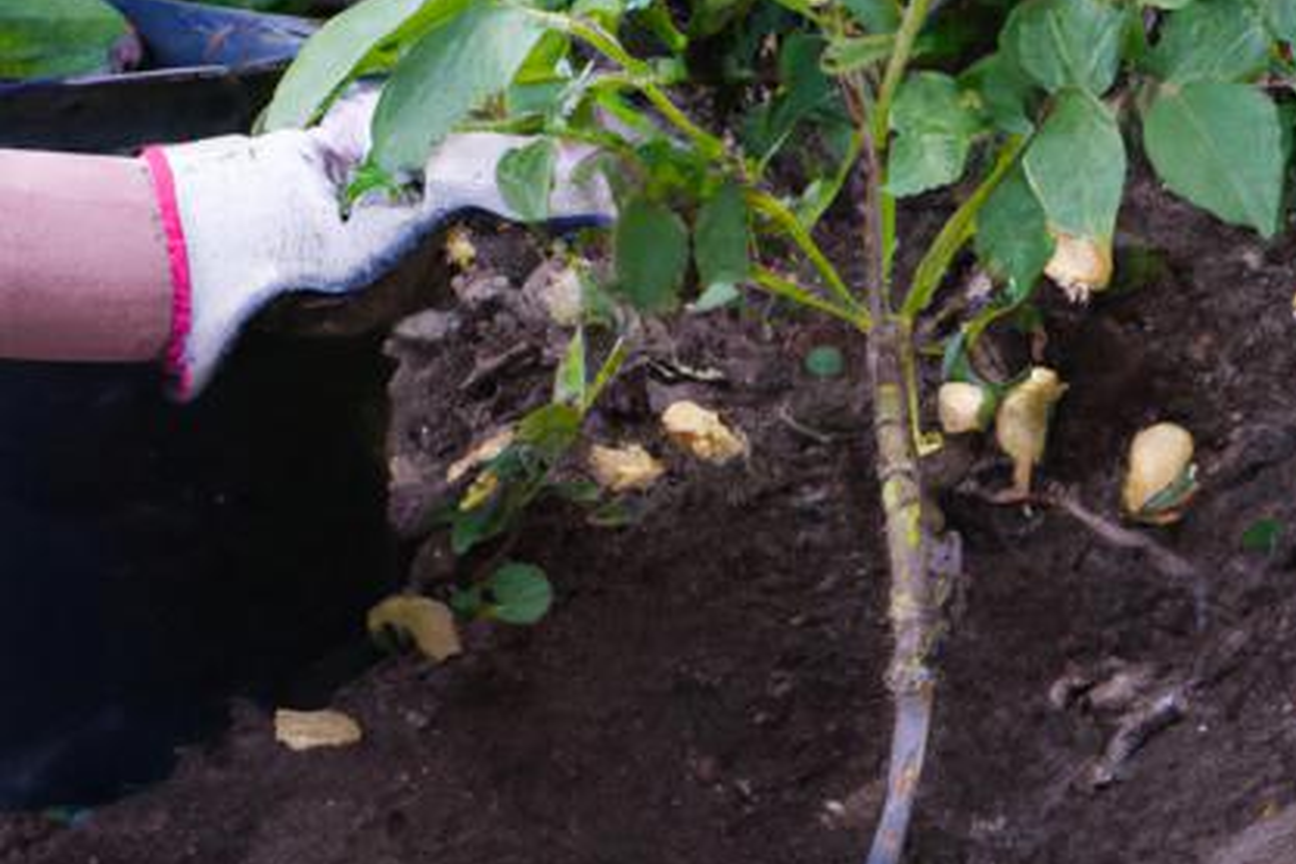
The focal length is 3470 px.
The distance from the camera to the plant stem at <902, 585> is 1.6 m.
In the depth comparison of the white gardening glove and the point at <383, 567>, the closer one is the white gardening glove.
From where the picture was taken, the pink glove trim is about 1.6 m away.
